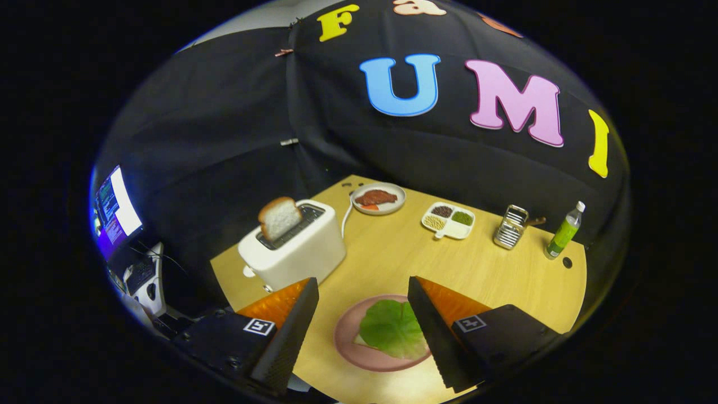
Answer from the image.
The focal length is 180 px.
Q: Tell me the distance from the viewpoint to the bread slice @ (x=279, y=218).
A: approximately 32.2 cm
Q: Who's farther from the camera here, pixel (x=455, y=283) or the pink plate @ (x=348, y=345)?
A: pixel (x=455, y=283)
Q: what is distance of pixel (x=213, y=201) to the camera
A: approximately 70.3 cm
